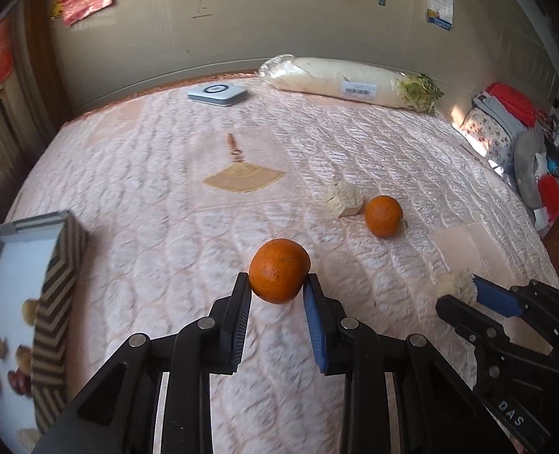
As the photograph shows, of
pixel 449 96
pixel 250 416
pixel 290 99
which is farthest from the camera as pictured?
pixel 449 96

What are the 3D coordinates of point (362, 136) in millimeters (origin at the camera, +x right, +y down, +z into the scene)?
(108, -117, 269)

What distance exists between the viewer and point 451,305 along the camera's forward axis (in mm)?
112

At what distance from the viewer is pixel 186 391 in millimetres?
47

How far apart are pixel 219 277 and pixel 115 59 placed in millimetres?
696

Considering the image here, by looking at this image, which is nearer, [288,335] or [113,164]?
[288,335]

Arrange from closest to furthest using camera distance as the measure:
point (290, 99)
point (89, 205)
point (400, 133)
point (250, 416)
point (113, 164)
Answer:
1. point (250, 416)
2. point (89, 205)
3. point (113, 164)
4. point (400, 133)
5. point (290, 99)

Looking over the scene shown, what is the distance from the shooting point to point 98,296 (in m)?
0.132

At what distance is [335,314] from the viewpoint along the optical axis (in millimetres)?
89

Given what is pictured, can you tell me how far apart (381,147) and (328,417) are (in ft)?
0.937

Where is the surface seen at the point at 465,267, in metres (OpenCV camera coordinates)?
(0.171, 0.037, 0.158)

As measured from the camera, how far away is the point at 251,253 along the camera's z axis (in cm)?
16.5

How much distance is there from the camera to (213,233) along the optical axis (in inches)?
6.83

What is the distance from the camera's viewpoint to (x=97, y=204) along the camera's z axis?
0.186 m

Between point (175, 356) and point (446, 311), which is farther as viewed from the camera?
point (446, 311)

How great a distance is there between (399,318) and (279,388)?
92 millimetres

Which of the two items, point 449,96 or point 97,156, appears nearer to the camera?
point 97,156

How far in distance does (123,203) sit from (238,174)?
120 millimetres

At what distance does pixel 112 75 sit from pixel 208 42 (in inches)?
11.79

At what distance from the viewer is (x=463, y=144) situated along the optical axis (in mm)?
296

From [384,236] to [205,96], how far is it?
12.59 inches

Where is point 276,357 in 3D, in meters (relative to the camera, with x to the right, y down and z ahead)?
(-0.002, 0.078, 0.122)

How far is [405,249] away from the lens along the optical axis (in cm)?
17.0
